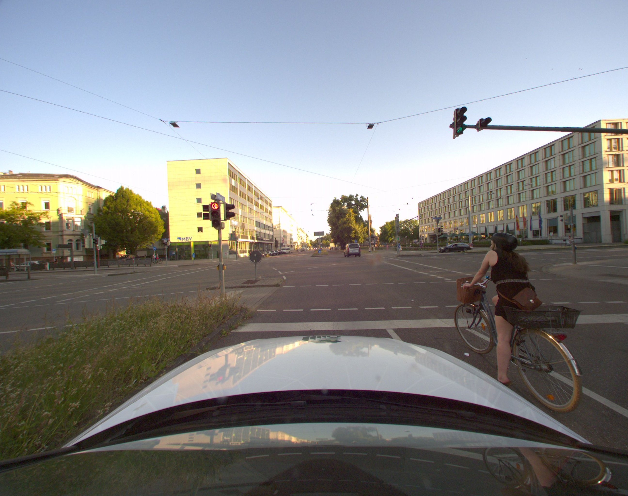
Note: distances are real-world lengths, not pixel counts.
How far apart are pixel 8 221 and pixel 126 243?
15704 millimetres

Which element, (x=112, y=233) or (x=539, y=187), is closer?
(x=112, y=233)

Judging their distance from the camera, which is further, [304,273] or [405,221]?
[405,221]

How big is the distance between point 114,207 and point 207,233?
55.1ft

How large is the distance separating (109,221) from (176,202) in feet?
43.6

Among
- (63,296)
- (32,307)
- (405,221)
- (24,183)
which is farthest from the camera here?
(24,183)

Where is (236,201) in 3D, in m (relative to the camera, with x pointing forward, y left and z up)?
(59.44, 20.67, 11.27)

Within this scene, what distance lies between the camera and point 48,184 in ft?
143

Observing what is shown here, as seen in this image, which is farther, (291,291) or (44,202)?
(44,202)

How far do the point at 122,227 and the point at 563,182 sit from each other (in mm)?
90947

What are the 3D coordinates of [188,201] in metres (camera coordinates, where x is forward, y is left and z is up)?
(53.68, 29.64, 10.21)

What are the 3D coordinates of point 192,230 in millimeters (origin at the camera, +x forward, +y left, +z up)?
(53527, 28714, 3640)

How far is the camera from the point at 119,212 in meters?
46.7

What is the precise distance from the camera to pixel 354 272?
46.4 feet

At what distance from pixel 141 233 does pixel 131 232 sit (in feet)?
16.5

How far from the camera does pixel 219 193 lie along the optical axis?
7.97 meters

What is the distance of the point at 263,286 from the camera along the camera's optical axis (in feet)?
32.1

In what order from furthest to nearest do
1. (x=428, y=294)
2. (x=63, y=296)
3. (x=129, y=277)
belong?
(x=129, y=277) > (x=63, y=296) > (x=428, y=294)

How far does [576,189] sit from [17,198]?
355 ft

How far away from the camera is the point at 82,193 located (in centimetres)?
4712

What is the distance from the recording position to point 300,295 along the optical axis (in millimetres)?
7990

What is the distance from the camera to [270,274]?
14698 mm

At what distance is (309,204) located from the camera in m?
21.5
